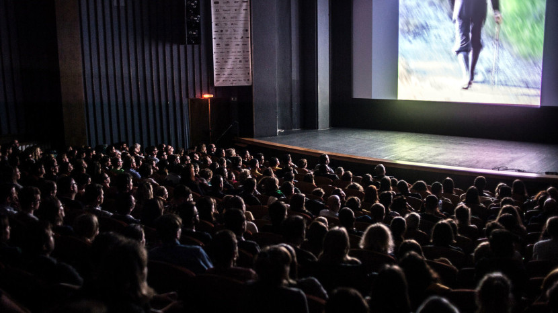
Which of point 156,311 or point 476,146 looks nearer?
point 156,311

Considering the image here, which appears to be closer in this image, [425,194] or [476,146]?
[425,194]

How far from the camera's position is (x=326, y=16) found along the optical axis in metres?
15.6

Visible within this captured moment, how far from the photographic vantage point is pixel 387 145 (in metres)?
12.1

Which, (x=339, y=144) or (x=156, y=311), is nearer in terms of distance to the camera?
(x=156, y=311)

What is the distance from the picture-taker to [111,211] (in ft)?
16.2

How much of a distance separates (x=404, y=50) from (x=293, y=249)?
40.4 feet

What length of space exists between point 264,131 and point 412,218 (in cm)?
965

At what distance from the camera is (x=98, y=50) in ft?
39.9

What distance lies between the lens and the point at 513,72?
12.2m

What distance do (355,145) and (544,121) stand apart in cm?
484

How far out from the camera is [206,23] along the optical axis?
13.5 meters

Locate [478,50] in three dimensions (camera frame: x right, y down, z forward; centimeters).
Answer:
(503, -267, 1258)

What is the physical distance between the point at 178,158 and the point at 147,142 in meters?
5.85

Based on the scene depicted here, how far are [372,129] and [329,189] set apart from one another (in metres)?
9.36

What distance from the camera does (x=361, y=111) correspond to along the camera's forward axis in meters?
16.2

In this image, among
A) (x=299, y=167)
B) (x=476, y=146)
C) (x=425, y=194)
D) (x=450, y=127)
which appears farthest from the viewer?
(x=450, y=127)

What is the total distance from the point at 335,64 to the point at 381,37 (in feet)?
6.50

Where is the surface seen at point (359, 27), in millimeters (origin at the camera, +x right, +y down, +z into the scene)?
(2485, -4003, 15422)

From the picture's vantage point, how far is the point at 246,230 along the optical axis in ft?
13.4

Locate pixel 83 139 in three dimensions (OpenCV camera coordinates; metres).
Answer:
(-4.63, -0.41, 11.78)

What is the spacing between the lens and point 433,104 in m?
14.6

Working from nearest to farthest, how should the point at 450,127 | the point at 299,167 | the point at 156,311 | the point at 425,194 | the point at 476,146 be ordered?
the point at 156,311 → the point at 425,194 → the point at 299,167 → the point at 476,146 → the point at 450,127
